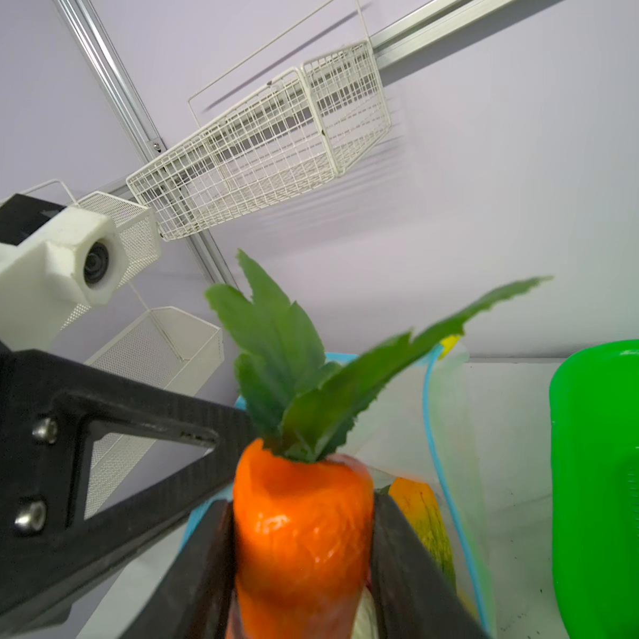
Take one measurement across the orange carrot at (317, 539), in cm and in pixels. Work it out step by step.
True span: about 3.1 cm
Edges: (235, 539), (371, 539)
Apparent span = 371 - 235 = 136 px
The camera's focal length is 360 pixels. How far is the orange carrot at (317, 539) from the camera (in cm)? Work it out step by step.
Depth = focal length * true span / apparent span = 360 * 3.1 / 136 = 8.2 cm
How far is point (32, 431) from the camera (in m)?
0.100
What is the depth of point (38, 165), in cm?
47.6
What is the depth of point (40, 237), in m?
0.143
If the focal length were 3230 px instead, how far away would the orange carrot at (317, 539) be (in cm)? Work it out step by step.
Depth = focal length * true span / apparent span = 3230 * 3.1 / 136 = 73.6 cm
